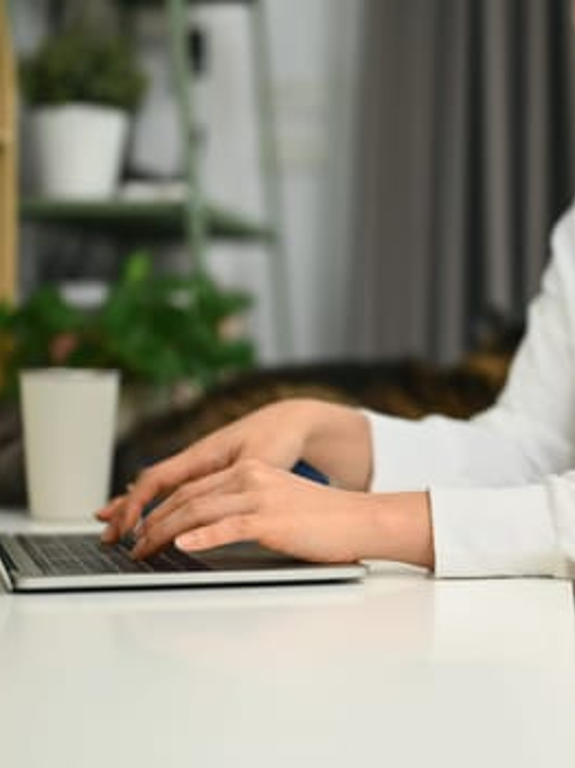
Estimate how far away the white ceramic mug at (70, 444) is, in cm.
130.7
